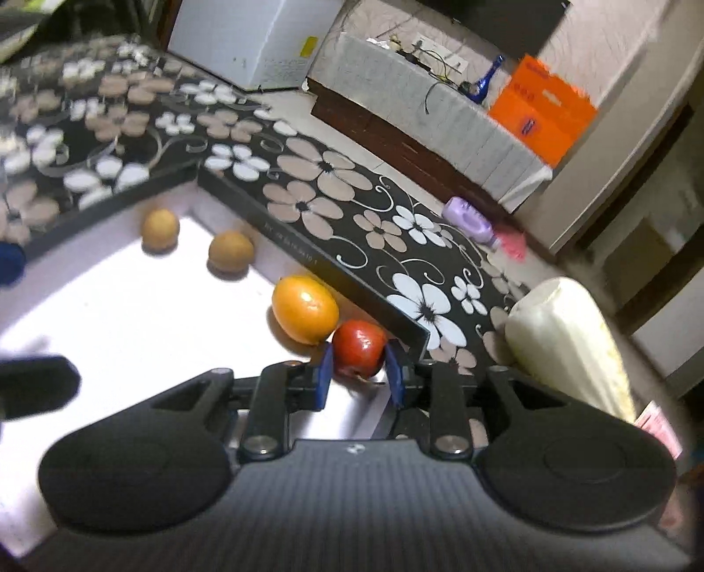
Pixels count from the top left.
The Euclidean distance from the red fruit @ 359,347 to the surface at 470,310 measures 18 centimeters.
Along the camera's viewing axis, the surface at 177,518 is 3 centimeters out.
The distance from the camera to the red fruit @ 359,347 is 14 centimeters.
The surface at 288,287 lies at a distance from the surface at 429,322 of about 13 centimeters.
